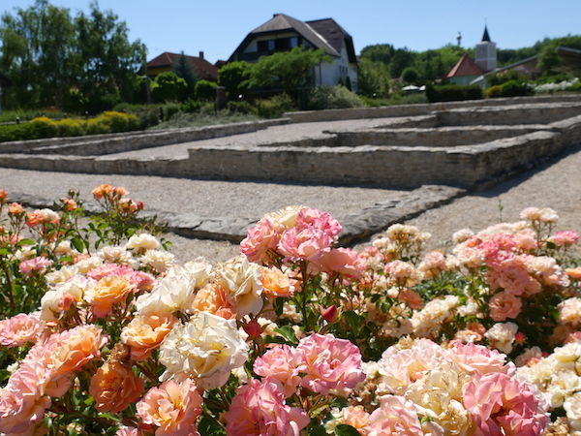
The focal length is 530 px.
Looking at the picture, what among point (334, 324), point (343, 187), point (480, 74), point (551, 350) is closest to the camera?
point (334, 324)

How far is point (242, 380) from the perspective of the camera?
1272mm

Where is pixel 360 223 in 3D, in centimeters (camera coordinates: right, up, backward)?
(79, -6, -599)

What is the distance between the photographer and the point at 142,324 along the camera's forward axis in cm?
108

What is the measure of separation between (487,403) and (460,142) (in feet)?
40.3

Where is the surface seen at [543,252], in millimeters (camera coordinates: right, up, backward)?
(1557, -212, -3314)

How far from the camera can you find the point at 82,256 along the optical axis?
9.48ft

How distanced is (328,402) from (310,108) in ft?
101

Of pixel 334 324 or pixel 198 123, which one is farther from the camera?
pixel 198 123

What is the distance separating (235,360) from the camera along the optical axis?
0.98 m

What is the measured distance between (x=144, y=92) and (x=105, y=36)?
5.49m

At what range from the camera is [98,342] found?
1.10 meters

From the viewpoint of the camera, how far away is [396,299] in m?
2.26

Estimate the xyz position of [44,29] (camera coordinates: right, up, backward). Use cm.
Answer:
(-1958, 1496, -4127)

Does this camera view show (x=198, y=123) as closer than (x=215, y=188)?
No

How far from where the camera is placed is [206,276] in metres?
1.33

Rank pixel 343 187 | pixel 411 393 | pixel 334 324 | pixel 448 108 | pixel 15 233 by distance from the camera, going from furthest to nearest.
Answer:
pixel 448 108, pixel 343 187, pixel 15 233, pixel 334 324, pixel 411 393

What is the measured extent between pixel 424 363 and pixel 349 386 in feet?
0.60

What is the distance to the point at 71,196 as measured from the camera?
3731 millimetres

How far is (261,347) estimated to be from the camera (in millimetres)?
1323

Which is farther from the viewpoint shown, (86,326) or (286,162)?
(286,162)

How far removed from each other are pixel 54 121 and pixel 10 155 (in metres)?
8.08

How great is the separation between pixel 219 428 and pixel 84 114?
39.3m
